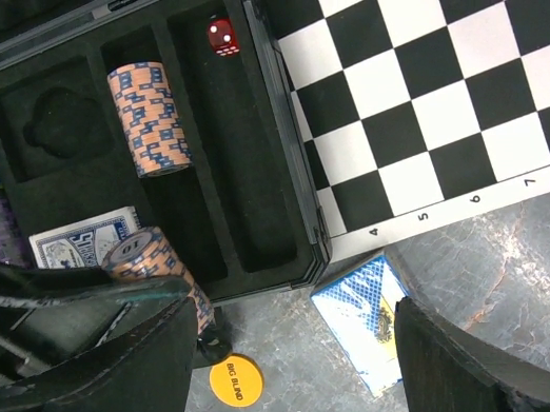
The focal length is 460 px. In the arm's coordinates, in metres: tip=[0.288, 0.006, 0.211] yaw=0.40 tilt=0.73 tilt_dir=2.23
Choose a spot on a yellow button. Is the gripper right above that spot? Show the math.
Yellow button: pixel (235, 376)
Spot straight below the gripper: (360, 227)
Error right in the picture ≈ -0.104 m
Error up in the picture ≈ -0.130 m
Picture right, in the arm's axes = (cos(yaw), sin(yaw)) = (cos(0.40), sin(0.40)) = (0.921, 0.389)
Picture up, in the arm's axes = (-sin(yaw), cos(yaw)) = (-0.389, 0.921)
Move = error right · picture right + error up · picture up = -0.104 · (0.921, 0.389) + (-0.130) · (-0.389, 0.921) = (-0.045, -0.160) m
New position = tip + move = (0.288, 0.006) + (-0.045, -0.160) = (0.243, -0.154) m
Length of the move = √((-0.045)² + (-0.160)²) = 0.166 m
Lined up (within 0.02 m)? 0.166 ≥ 0.02, so no
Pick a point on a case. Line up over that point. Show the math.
Case: pixel (12, 55)
Spot straight below the gripper: (360, 227)
Error right in the picture ≈ -0.243 m
Error up in the picture ≈ 0.126 m
Picture right, in the arm's axes = (cos(yaw), sin(yaw)) = (cos(0.40), sin(0.40)) = (0.921, 0.389)
Picture up, in the arm's axes = (-sin(yaw), cos(yaw)) = (-0.389, 0.921)
Move = error right · picture right + error up · picture up = -0.243 · (0.921, 0.389) + 0.126 · (-0.389, 0.921) = (-0.273, 0.022) m
New position = tip + move = (0.288, 0.006) + (-0.273, 0.022) = (0.015, 0.028) m
Length of the move = √((-0.273)² + 0.022²) = 0.274 m
Already lined up (within 0.02 m)? 0.274 ≥ 0.02, so no
